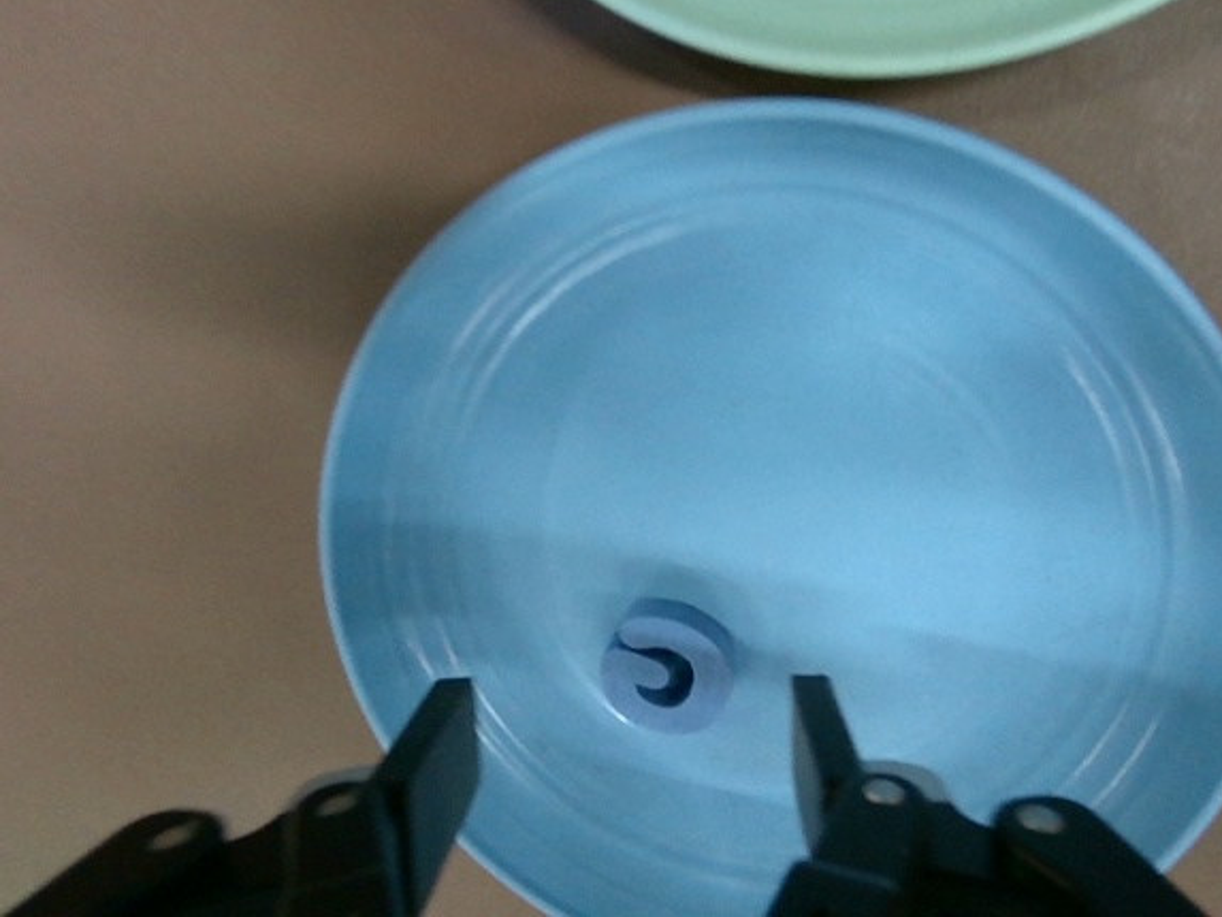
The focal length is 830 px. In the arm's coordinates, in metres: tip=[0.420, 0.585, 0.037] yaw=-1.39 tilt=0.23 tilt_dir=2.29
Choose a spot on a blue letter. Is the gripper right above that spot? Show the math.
Blue letter: at (666, 664)
Where the gripper would land: (667, 629)
Offset right in the image ≈ -0.001 m
Offset up in the image ≈ -0.010 m
Image right, in the arm's axes = (cos(yaw), sin(yaw)) = (cos(-1.39), sin(-1.39)) = (0.180, -0.984)
Image up, in the arm's axes = (-sin(yaw), cos(yaw)) = (0.984, 0.180)
Move = offset right * image right + offset up * image up = -0.001 * (0.180, -0.984) + (-0.010) * (0.984, 0.180) = (-0.010, -0.001) m
Target = tip + move = (0.420, 0.585) + (-0.010, -0.001) = (0.410, 0.584) m
Distance to move = sqrt((-0.010)^2 + (-0.001)^2) = 0.010 m
Lined up (within 0.02 m)? 0.010 < 0.02, so yes
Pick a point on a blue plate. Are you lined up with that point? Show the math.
Blue plate: at (1026, 427)
Where the gripper would land: (667, 629)
Offset right in the image ≈ 0.078 m
Offset up in the image ≈ 0.050 m
Image right, in the arm's axes = (cos(yaw), sin(yaw)) = (cos(-1.39), sin(-1.39)) = (0.180, -0.984)
Image up, in the arm's axes = (-sin(yaw), cos(yaw)) = (0.984, 0.180)
Move = offset right * image right + offset up * image up = 0.078 * (0.180, -0.984) + 0.050 * (0.984, 0.180) = (0.063, -0.068) m
Target = tip + move = (0.420, 0.585) + (0.063, -0.068) = (0.483, 0.517) m
Distance to move = sqrt(0.063^2 + (-0.068)^2) = 0.093 m
Lined up (within 0.02 m)? 0.093 >= 0.02, so no
